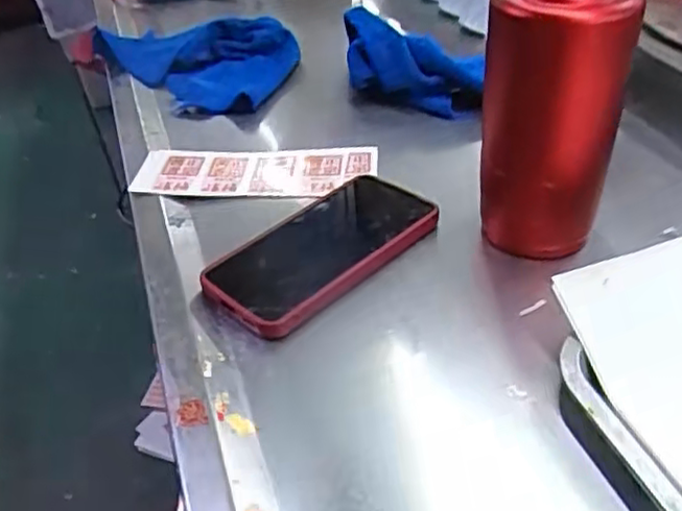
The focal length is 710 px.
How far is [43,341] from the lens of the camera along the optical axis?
1543 mm

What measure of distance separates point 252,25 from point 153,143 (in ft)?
0.65

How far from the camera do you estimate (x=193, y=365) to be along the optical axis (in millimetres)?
425

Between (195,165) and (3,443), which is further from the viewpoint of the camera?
(3,443)

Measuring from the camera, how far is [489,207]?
1.607ft

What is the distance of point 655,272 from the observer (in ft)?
1.38

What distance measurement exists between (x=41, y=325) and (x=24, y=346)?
0.06 metres

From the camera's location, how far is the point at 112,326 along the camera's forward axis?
4.971ft

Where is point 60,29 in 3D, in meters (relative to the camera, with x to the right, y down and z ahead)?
(-0.832, -0.670, 2.077)

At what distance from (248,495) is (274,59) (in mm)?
542

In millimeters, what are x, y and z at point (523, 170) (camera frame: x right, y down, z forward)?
(119, -55, 466)

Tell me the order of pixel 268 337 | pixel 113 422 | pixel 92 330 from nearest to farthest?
pixel 268 337, pixel 113 422, pixel 92 330

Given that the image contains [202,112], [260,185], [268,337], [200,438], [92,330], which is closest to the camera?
[200,438]

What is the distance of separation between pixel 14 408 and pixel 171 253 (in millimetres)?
1087

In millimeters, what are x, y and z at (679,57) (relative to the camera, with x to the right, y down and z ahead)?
(317, -186, 678)

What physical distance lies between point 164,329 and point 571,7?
0.31 metres

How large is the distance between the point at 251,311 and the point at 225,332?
2.2cm

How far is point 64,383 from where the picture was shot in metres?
1.46

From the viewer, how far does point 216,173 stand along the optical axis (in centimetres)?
60.3

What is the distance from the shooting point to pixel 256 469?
367mm

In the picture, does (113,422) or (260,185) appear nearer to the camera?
(260,185)

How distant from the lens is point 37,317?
158.4 centimetres

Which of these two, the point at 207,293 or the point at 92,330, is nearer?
the point at 207,293
